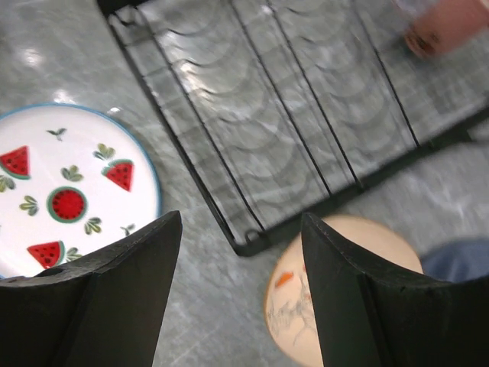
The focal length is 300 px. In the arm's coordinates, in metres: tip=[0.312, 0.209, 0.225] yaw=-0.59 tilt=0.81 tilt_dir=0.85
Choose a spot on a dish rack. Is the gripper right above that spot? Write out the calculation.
Dish rack: at (290, 115)
Where the gripper would land: (223, 184)
Gap right in the picture ≈ 0.080 m
Gap up in the picture ≈ 0.084 m
Picture right, in the arm's axes = (cos(yaw), sin(yaw)) = (cos(-0.59), sin(-0.59)) = (0.831, -0.556)
Picture up, in the arm's axes = (-sin(yaw), cos(yaw)) = (0.556, 0.831)
Move = gap right × picture right + gap up × picture up = 0.080 × (0.831, -0.556) + 0.084 × (0.556, 0.831) = (0.113, 0.025) m
Target = tip + move = (0.312, 0.209) + (0.113, 0.025) = (0.425, 0.234) m
Length of the move = √(0.113² + 0.025²) = 0.116 m
Lined up (within 0.02 m)? 0.116 ≥ 0.02, so no
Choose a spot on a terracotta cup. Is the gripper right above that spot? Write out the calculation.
Terracotta cup: at (444, 30)
Where the gripper would land: (223, 184)
Gap right in the picture ≈ 0.240 m
Gap up in the picture ≈ 0.172 m
Picture right, in the arm's axes = (cos(yaw), sin(yaw)) = (cos(-0.59), sin(-0.59)) = (0.831, -0.556)
Picture up, in the arm's axes = (-sin(yaw), cos(yaw)) = (0.556, 0.831)
Move = gap right × picture right + gap up × picture up = 0.240 × (0.831, -0.556) + 0.172 × (0.556, 0.831) = (0.295, 0.009) m
Target = tip + move = (0.312, 0.209) + (0.295, 0.009) = (0.607, 0.218) m
Length of the move = √(0.295² + 0.009²) = 0.295 m
Lined up (within 0.02 m)? 0.295 ≥ 0.02, so no
